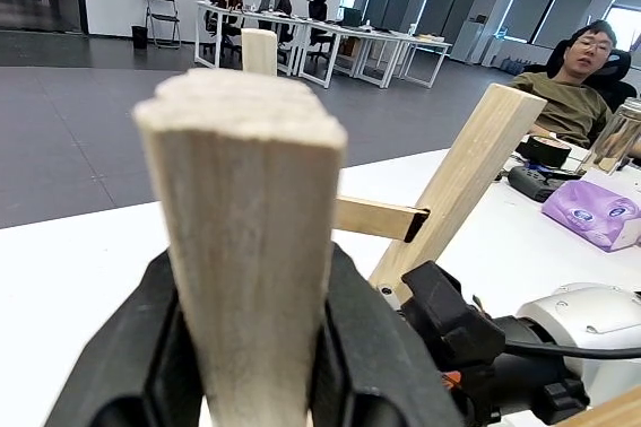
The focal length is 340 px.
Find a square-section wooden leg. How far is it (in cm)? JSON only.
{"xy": [245, 234], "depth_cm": 5.2}
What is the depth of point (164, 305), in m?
0.06
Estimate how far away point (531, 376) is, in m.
0.20
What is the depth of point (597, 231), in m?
0.60
